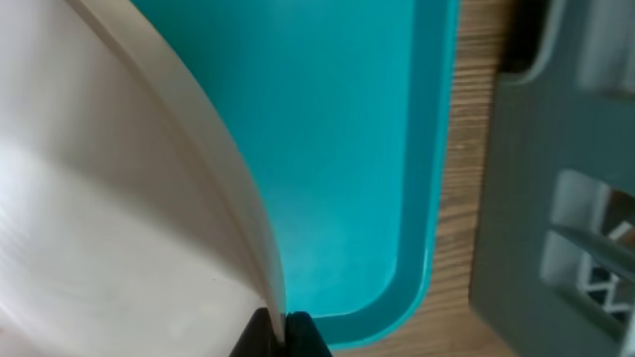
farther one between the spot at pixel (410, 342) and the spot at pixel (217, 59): the spot at pixel (410, 342)
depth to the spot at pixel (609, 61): 0.174 m
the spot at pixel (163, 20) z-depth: 0.190 m
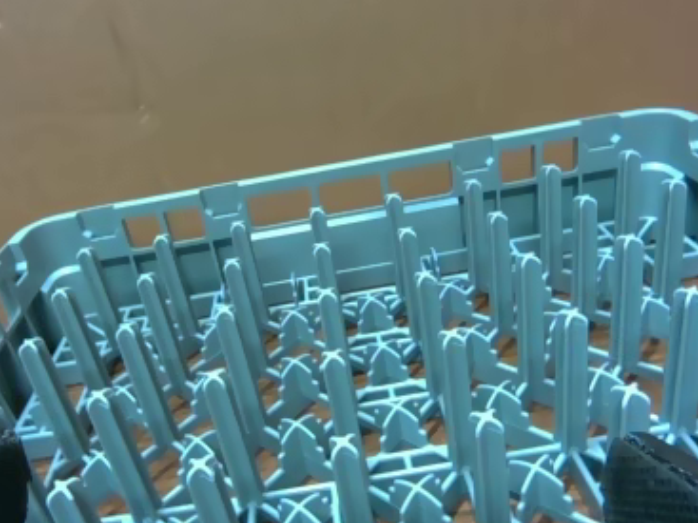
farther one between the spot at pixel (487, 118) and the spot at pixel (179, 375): the spot at pixel (487, 118)
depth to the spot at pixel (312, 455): 0.334 m
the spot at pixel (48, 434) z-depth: 0.367 m
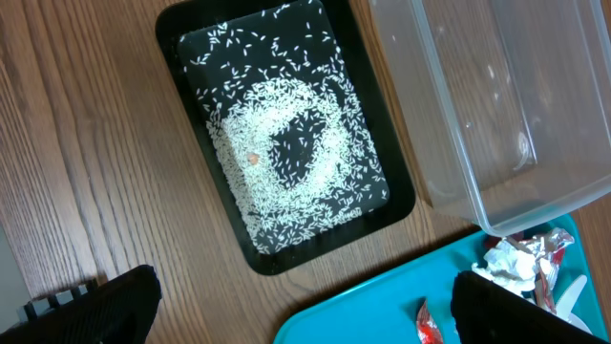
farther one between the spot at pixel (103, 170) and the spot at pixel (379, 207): the spot at pixel (379, 207)
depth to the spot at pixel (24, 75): 0.293 m
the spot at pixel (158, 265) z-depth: 0.319 m
